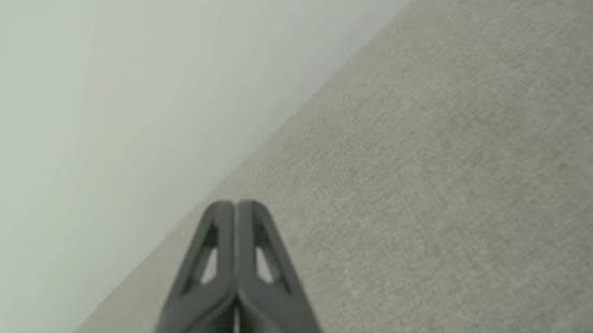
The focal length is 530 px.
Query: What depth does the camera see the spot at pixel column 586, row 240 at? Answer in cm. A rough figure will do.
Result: Approx. 20 cm.
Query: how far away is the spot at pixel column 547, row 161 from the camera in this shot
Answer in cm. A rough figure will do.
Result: Approx. 23 cm.
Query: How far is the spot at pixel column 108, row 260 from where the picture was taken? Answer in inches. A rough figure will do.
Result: Approx. 30 in.
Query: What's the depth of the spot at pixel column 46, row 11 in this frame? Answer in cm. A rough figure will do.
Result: Approx. 57 cm.
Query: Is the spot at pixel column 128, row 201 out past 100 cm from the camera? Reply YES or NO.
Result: NO.
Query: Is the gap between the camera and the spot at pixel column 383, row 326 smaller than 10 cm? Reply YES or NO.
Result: NO.
